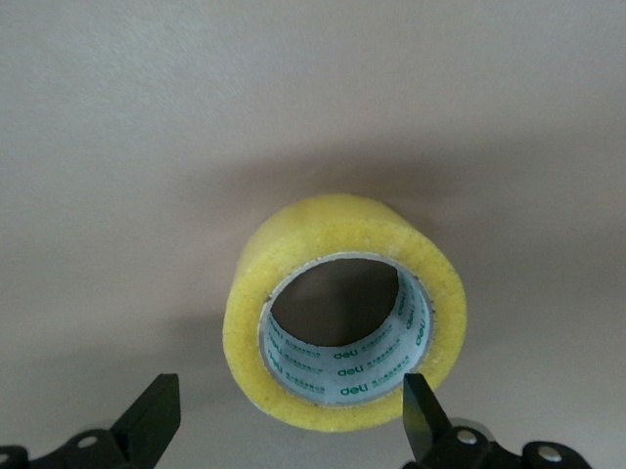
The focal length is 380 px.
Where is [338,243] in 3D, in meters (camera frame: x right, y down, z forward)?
(0.009, 0.002, 0.144)

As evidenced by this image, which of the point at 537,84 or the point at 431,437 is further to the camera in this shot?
the point at 537,84

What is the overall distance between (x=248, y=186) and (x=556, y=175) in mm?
163

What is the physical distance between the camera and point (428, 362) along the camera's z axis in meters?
0.17

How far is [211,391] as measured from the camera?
0.23 m

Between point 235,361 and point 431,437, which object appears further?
point 235,361

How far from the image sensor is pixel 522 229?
0.21 m

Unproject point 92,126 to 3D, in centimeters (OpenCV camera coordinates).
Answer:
(-10.3, -5.2, 17.3)

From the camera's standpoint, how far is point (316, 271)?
0.656 ft

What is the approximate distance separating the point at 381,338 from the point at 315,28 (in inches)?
6.15

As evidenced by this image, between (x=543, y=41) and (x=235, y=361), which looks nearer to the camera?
(x=235, y=361)

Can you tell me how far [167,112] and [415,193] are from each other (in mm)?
127

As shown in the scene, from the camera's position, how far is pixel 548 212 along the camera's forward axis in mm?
209

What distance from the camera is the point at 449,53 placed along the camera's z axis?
178mm

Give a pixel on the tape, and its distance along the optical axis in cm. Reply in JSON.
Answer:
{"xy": [344, 323], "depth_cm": 21.1}

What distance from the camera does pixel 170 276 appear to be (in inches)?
7.88

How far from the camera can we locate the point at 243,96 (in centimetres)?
17.6
